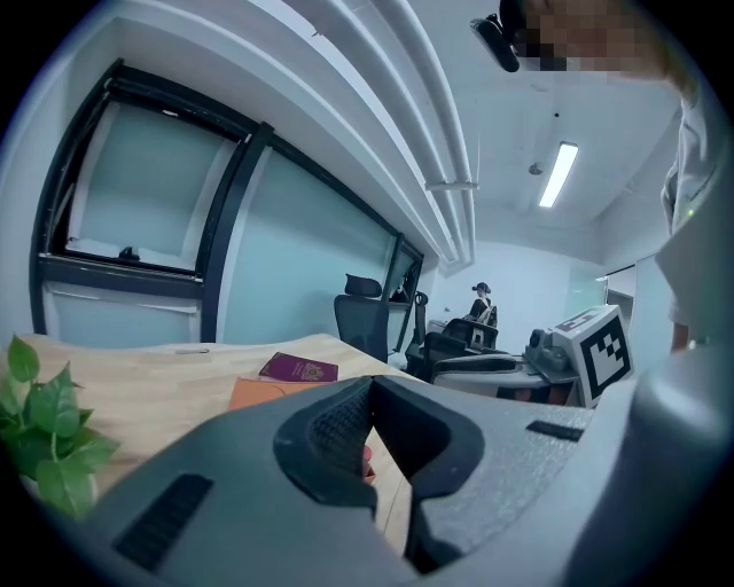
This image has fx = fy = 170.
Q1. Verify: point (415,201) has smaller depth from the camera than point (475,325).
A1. no

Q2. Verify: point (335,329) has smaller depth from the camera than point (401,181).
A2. no

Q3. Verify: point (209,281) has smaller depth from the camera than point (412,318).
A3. yes

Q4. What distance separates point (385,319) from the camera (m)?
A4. 1.45 meters

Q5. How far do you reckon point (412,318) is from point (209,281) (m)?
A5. 2.86 meters

